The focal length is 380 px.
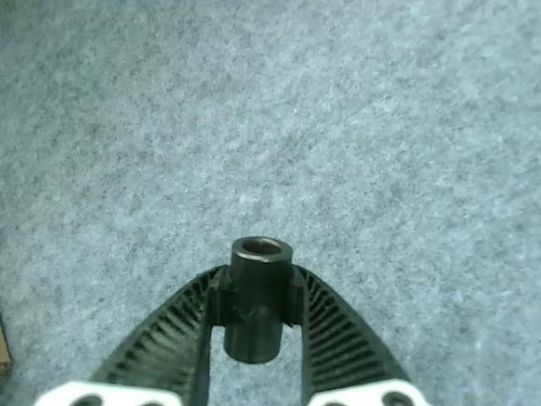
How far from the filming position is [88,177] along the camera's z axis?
0.21m

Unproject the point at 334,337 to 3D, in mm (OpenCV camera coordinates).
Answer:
(13, 32, 92)

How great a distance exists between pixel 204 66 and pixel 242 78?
0.081ft

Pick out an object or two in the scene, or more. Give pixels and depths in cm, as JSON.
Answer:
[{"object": "sleeve", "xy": [254, 321], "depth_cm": 11.0}]

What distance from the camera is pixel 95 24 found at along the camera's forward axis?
0.23 metres

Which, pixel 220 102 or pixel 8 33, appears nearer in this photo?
pixel 220 102

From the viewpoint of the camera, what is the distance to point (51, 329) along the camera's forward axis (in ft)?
0.65

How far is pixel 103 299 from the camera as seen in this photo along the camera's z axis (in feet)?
0.62

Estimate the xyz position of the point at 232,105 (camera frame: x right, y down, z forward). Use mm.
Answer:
(-23, -49, 189)

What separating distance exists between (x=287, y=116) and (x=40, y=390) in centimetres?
18.4

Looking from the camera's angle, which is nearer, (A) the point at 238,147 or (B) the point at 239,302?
(B) the point at 239,302

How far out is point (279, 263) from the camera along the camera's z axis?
0.11 m

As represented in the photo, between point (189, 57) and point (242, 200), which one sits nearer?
point (242, 200)

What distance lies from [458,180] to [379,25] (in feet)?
0.26

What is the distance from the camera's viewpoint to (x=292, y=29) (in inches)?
7.34

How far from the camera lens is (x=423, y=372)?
137 millimetres

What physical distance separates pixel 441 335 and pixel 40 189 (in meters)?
0.22

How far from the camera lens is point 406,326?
0.14 meters
